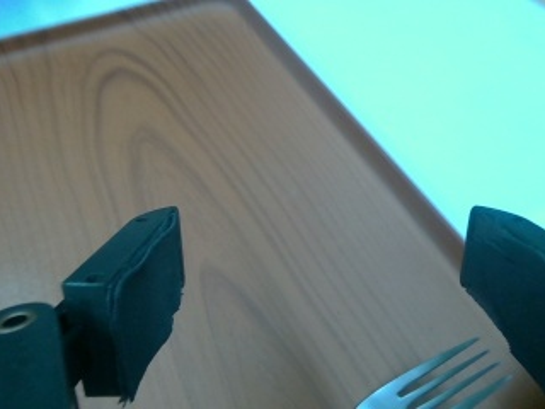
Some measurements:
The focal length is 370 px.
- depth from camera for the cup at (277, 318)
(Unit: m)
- Not in this picture
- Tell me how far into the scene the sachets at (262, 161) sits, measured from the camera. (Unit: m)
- Not in this picture
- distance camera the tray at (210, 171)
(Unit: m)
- ~0.221 metres
